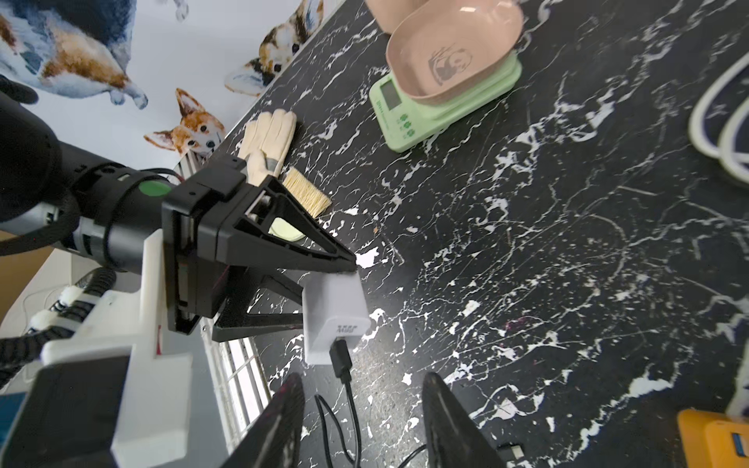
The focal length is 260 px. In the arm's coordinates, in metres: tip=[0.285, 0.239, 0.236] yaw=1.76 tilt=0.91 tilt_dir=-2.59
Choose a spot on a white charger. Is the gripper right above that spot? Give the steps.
White charger: pixel (334, 304)
Going straight down, the gripper lands at: (450, 358)
Error right in the image: about -0.032 m
Error up in the image: about 0.033 m
Image right, in the arm's axes = (cos(yaw), sin(yaw)) = (cos(1.76), sin(1.76)) = (-0.188, 0.982)
Image up, in the arm's axes = (-sin(yaw), cos(yaw)) = (-0.982, -0.188)
Move = error right * image right + error up * image up = -0.032 * (-0.188, 0.982) + 0.033 * (-0.982, -0.188) = (-0.026, -0.038) m
New position = tip + move = (0.285, 0.239) + (-0.026, -0.038) = (0.259, 0.201) m
Distance to move = sqrt((-0.026)^2 + (-0.038)^2) = 0.046 m
Lined up (within 0.02 m)? 0.046 >= 0.02, so no
